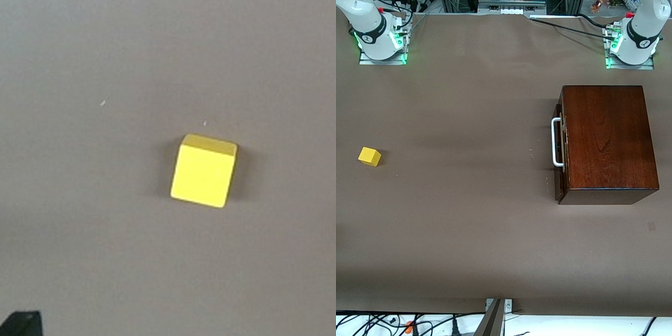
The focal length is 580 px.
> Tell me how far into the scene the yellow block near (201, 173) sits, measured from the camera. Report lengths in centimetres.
51.7 cm
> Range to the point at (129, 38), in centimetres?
54.3 cm
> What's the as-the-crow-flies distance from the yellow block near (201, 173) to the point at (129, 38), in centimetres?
14.4 cm
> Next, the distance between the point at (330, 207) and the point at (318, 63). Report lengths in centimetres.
14.0 cm
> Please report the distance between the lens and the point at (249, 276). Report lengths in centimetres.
58.5 cm
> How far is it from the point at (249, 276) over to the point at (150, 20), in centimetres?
26.8 cm
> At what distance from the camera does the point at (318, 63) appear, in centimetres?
51.9 cm
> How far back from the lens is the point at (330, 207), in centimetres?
55.3 cm
